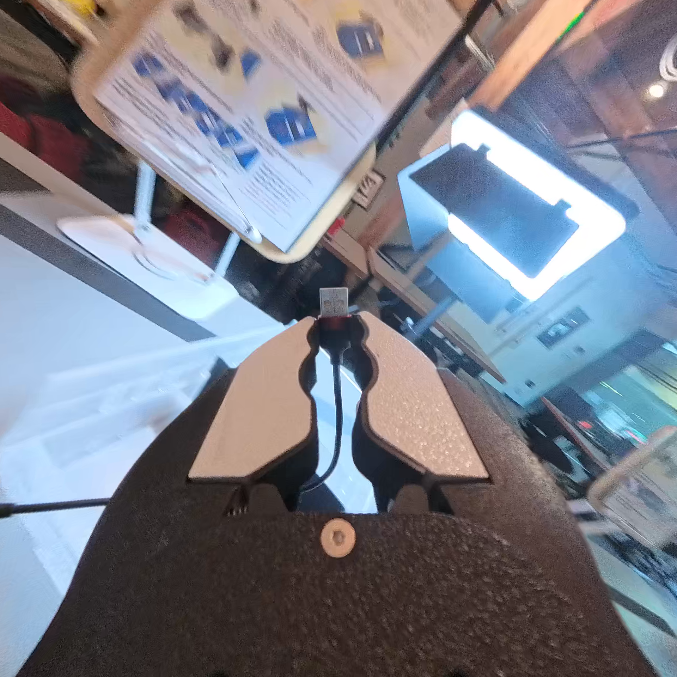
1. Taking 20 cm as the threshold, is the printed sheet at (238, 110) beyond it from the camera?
Yep
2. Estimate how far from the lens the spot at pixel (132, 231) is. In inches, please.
About 18.8 in
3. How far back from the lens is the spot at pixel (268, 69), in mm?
About 368 mm
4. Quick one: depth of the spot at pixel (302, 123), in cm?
About 38.5 cm
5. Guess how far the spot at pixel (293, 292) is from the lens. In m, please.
About 2.305 m
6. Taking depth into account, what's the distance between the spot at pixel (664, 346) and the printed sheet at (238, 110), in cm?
About 671.5 cm
